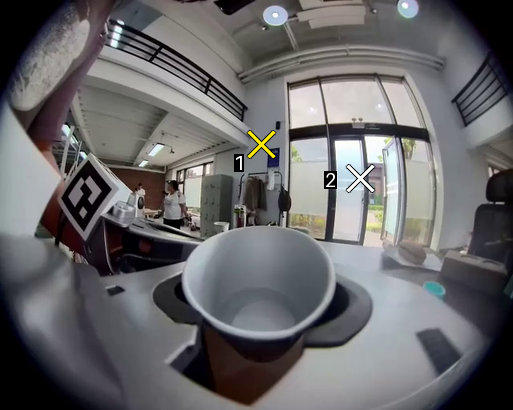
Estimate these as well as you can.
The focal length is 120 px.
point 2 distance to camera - 197 cm
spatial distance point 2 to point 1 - 235 cm
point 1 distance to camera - 281 cm
